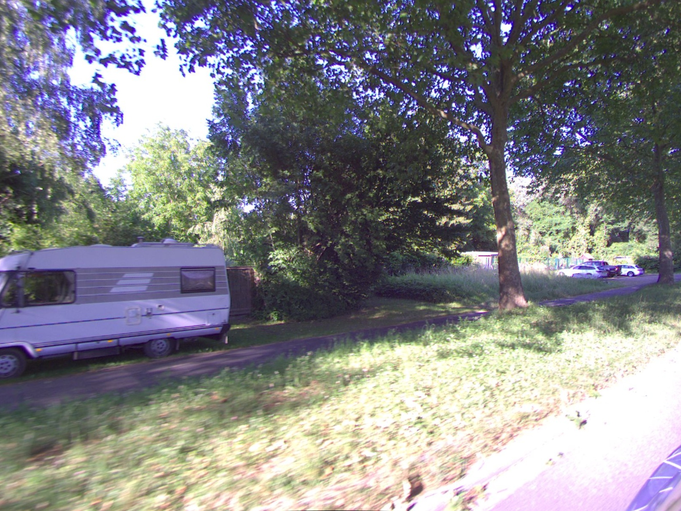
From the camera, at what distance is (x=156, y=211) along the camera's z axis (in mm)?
46495

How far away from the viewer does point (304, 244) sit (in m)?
18.0

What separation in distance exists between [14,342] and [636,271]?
58.8 m

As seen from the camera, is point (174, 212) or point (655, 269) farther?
point (655, 269)

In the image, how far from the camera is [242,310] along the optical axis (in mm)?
16977

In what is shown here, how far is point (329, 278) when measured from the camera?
17.8 m

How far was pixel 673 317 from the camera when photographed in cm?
905

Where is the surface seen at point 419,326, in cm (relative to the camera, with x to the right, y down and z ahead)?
(264, 230, 1427)

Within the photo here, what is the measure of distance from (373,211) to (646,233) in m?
84.0

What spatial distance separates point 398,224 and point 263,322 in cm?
765

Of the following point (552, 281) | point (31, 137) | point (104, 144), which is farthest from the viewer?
point (552, 281)

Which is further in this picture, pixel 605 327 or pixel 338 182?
pixel 338 182

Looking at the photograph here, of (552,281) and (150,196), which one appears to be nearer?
(552,281)

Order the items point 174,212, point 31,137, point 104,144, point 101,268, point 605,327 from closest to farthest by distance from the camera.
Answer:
1. point 605,327
2. point 101,268
3. point 31,137
4. point 104,144
5. point 174,212

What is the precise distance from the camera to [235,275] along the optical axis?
16785 millimetres

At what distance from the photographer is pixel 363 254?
17038mm

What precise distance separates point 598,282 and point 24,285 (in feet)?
121

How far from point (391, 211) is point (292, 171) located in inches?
273

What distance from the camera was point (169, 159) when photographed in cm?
4497

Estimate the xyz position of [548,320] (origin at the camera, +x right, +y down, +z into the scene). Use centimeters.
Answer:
(438, 130, 895)

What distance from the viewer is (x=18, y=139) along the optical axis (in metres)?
10.9

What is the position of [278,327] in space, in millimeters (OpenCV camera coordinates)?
(-2221, 2437, 14985)

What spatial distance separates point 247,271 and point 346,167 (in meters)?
5.69
